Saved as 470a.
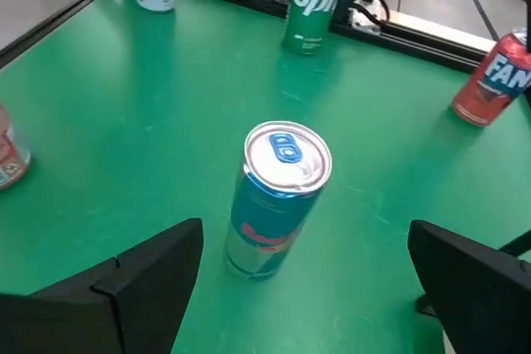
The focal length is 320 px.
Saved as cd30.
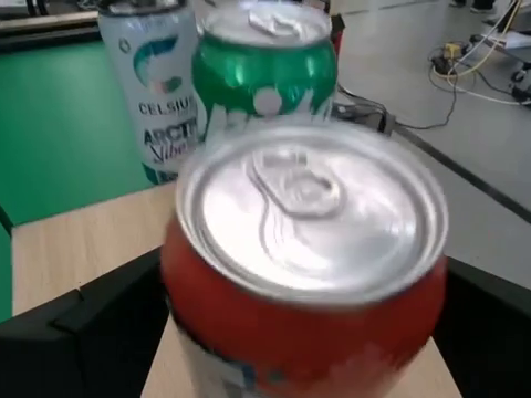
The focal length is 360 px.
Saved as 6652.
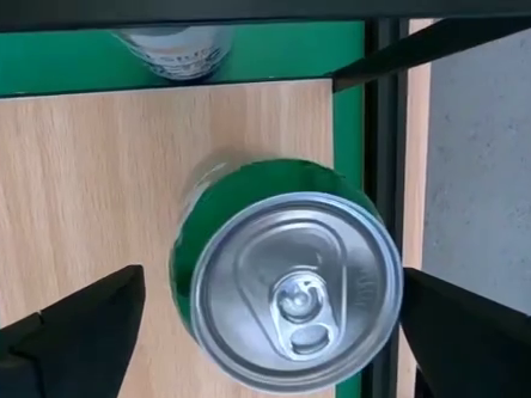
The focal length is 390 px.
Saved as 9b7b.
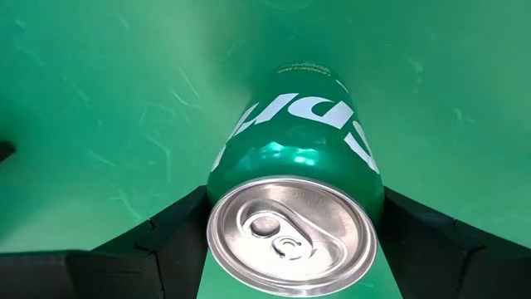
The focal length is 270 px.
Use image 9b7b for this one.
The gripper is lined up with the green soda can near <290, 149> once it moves 0.4 centimetres left and 3.1 centimetres up.
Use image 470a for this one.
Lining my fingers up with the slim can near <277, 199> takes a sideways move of 1.2 centimetres left.
